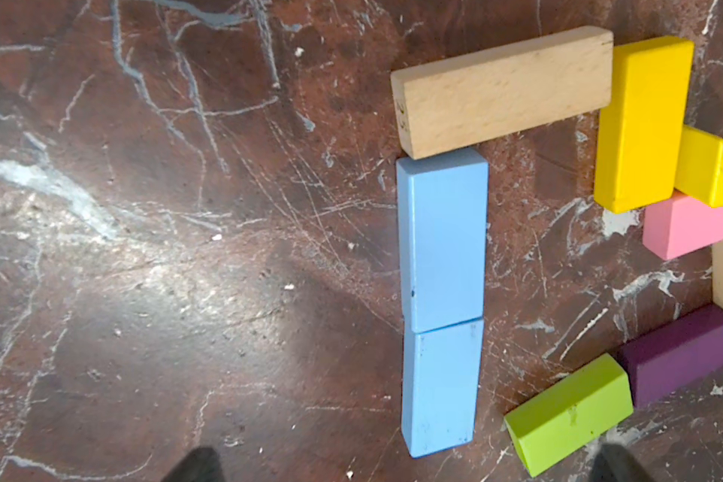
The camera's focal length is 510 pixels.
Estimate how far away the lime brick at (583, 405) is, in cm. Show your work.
Actual size ≈ 6.3 cm
Edges: (515, 449), (628, 377)
Size in pixels = sqrt((628 - 515)^2 + (449 - 377)^2) = 134 px
Distance from the camera = focal length * actual size / size in pixels = 510 * 6.3 / 134 = 24.0 cm
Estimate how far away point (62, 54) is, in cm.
13.3
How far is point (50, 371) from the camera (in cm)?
16.4
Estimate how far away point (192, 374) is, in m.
0.182
